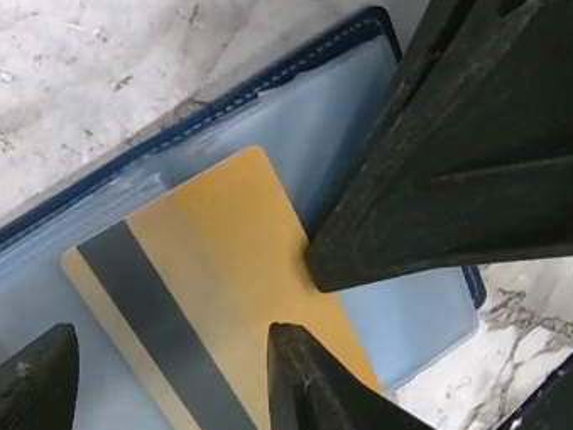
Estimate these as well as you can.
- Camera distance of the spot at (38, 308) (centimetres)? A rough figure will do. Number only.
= 17
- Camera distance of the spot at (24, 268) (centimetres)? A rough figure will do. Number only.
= 17
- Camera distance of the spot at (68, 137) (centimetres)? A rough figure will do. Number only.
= 18
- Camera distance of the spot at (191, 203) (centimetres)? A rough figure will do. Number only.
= 17
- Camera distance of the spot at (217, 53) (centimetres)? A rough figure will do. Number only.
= 19
